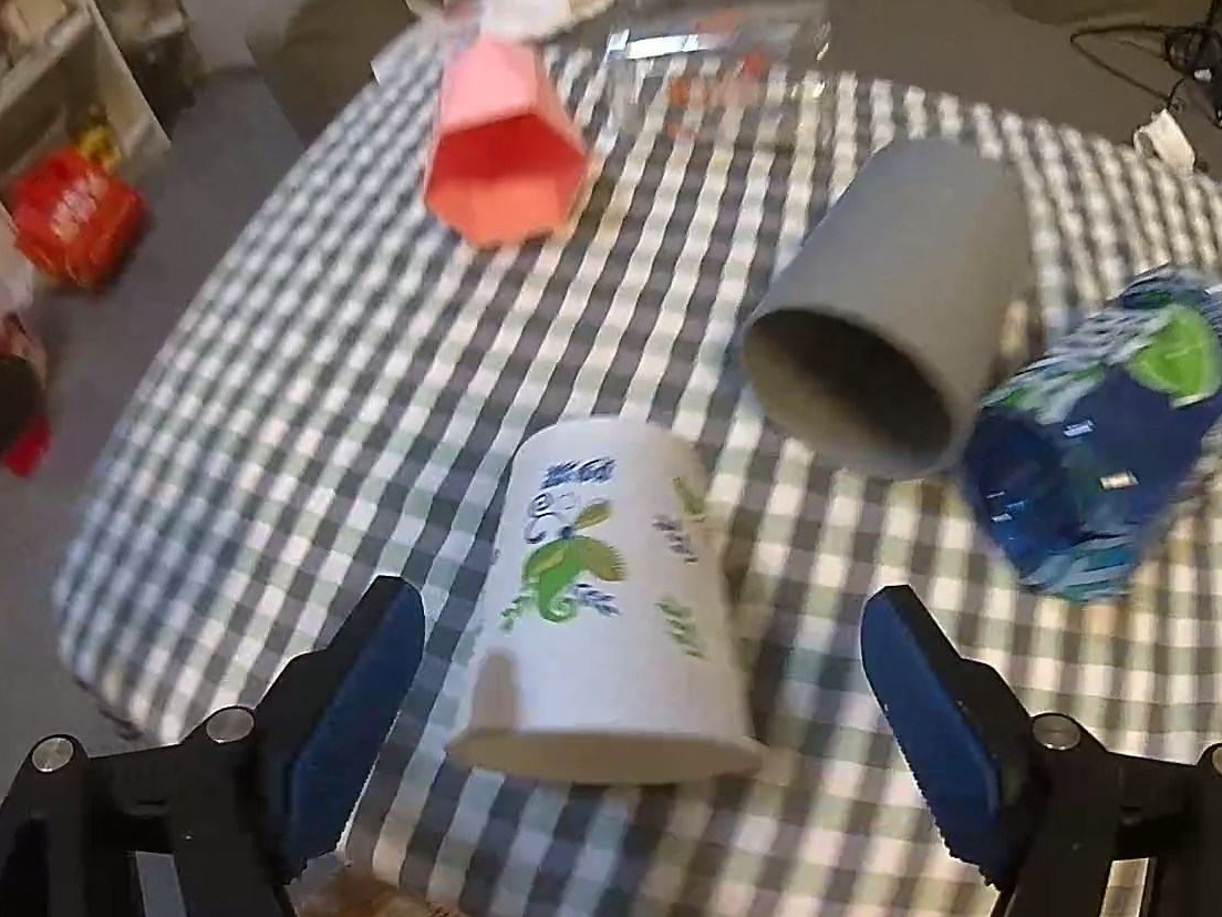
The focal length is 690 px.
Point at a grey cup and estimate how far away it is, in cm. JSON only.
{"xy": [832, 369], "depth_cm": 22.3}
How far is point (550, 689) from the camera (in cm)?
12.0
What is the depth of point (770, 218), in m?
0.28
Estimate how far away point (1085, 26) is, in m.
0.75
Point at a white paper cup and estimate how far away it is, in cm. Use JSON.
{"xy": [604, 659], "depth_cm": 12.5}
